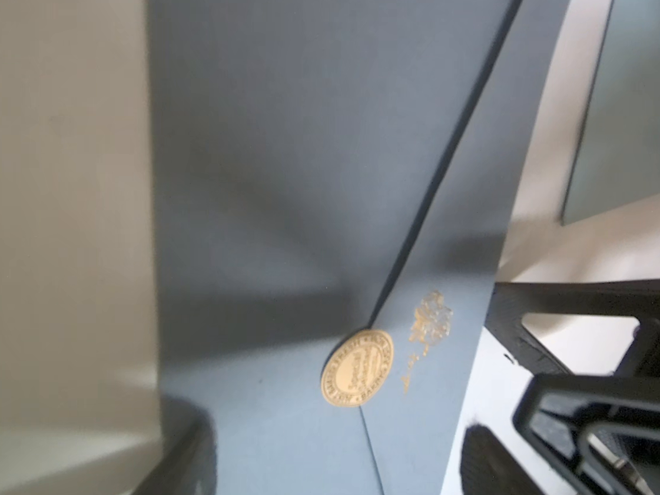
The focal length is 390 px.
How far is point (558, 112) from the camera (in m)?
0.128
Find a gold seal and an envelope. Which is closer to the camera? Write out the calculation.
Gold seal: at (358, 367), depth ≈ 12.1 cm
Envelope: at (354, 12), depth ≈ 7.8 cm
Comparison: 7.8 < 12.1
Answer: envelope
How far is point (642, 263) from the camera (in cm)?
22.4
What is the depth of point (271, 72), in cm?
7.4
